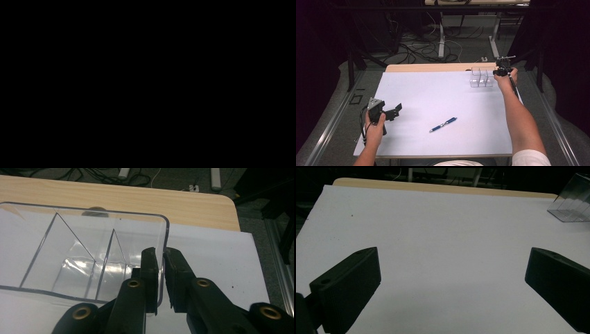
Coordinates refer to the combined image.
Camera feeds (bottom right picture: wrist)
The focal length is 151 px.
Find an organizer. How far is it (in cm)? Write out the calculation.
Pixel: (571, 206)
Opposite edges: (568, 182), (568, 221)
Span in pixels = 221 - 182 = 39 px
Real span ≈ 9.7 cm
Depth = focal length × real span / span in pixels = 151 × 9.7 / 39 = 37.6 cm
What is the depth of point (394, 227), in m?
0.251
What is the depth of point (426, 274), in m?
0.197
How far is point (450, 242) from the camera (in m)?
0.251
